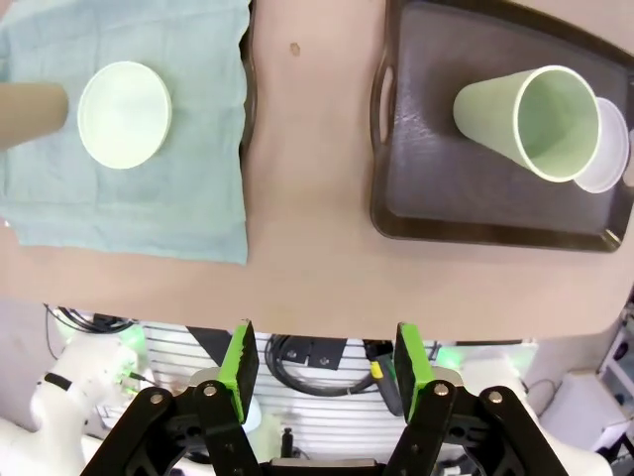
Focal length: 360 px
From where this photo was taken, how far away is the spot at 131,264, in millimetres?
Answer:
Roughly 443 mm.
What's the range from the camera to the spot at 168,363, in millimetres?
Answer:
It's about 687 mm away.
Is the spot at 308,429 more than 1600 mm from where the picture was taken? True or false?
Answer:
False
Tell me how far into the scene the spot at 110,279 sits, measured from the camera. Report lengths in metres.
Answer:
0.452 m.
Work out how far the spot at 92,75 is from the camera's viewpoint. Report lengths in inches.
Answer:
Close to 13.5 in.
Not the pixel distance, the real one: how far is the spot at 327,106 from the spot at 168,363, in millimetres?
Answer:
My estimate is 602 mm.
